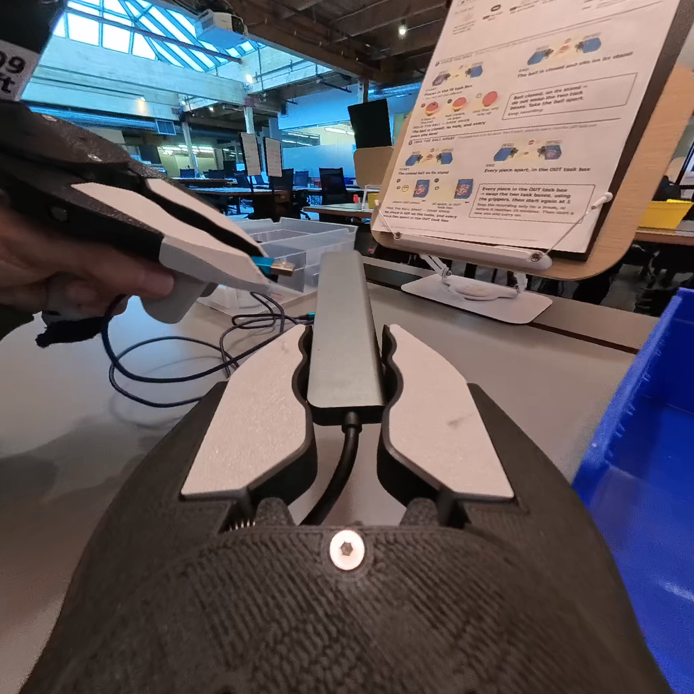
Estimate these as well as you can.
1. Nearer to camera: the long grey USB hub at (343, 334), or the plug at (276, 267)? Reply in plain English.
The nearer to the camera, of the long grey USB hub at (343, 334) and the plug at (276, 267), is the long grey USB hub.
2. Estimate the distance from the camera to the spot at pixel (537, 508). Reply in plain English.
From where the picture was taken, the spot at pixel (537, 508) is about 60 mm away.
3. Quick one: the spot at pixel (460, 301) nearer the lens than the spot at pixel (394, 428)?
nope
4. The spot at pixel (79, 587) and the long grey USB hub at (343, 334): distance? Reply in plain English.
The long grey USB hub at (343, 334) lies at a distance from the spot at pixel (79, 587) of about 100 mm.
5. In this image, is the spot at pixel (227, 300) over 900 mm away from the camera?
nope
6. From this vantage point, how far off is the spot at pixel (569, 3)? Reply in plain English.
The estimated depth of the spot at pixel (569, 3) from the camera is 368 mm.
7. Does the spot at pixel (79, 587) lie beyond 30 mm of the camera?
yep
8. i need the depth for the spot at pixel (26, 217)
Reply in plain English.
Seen from the camera, the spot at pixel (26, 217) lies at a depth of 136 mm.
